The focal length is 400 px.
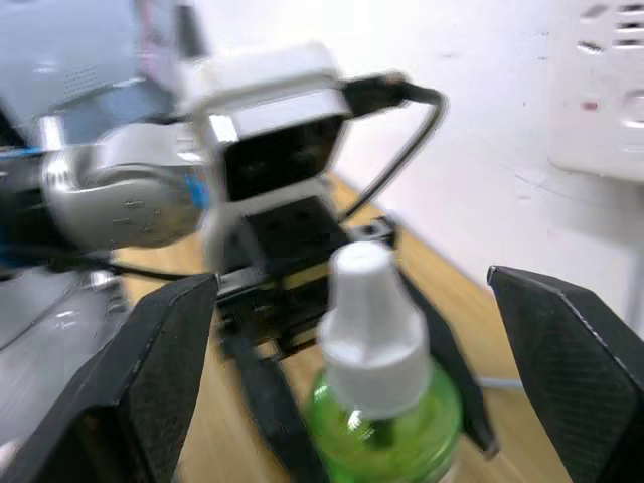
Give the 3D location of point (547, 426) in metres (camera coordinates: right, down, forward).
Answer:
(0.045, 0.037, 0.079)

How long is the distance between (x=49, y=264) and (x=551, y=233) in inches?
13.46

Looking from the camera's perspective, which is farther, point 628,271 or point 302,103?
point 628,271

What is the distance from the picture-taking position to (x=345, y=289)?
0.09 meters

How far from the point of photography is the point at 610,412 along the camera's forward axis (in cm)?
6.2

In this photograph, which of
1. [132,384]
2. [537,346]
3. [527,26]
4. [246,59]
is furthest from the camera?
[527,26]

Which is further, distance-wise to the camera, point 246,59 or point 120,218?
point 120,218

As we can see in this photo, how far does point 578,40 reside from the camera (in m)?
0.19

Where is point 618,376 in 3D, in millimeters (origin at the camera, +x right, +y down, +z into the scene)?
(46, 21, 61)

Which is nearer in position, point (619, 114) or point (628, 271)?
point (619, 114)

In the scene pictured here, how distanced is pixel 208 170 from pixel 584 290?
0.360 ft

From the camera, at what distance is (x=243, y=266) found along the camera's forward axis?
151 mm

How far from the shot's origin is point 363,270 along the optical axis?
9.2cm

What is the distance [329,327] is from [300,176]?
68 millimetres

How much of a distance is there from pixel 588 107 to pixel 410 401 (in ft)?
0.59

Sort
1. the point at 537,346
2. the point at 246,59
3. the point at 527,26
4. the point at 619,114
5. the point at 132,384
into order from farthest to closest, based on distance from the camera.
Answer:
1. the point at 527,26
2. the point at 619,114
3. the point at 246,59
4. the point at 537,346
5. the point at 132,384

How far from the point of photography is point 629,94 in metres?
0.18

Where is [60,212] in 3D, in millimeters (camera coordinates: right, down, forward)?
(-131, -14, 196)

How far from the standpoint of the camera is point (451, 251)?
428 mm

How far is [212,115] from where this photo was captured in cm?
11.3

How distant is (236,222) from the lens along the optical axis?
0.520ft

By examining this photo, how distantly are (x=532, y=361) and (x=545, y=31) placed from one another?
0.810 ft

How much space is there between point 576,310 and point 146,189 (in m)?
0.19
